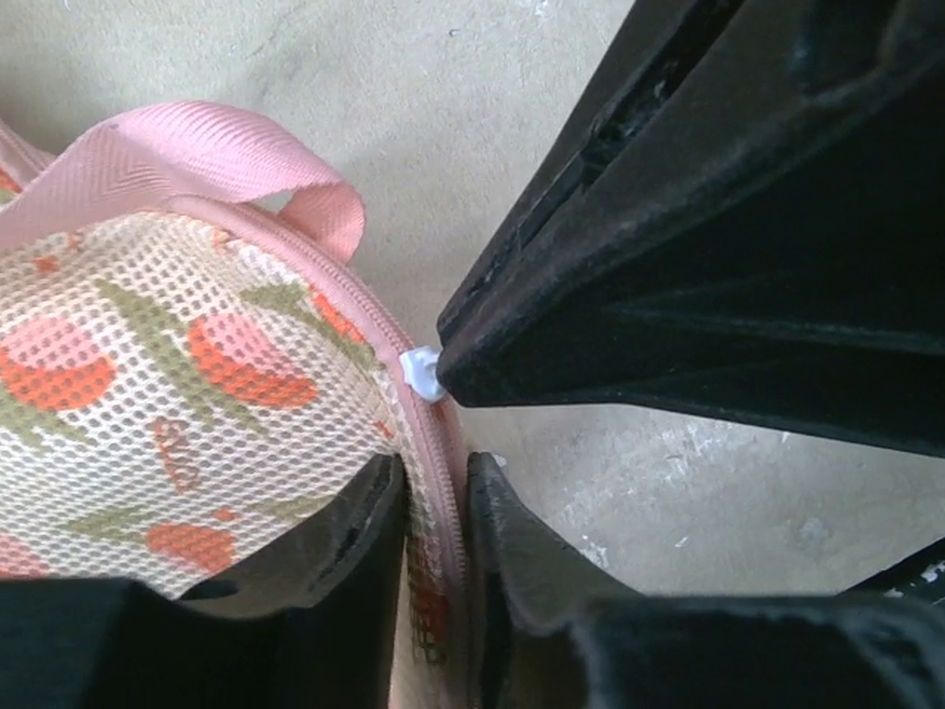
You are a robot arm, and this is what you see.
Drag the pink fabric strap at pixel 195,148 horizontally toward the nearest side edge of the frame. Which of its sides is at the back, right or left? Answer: right
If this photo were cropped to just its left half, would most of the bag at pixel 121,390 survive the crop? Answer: yes
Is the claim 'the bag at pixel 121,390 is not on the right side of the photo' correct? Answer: yes
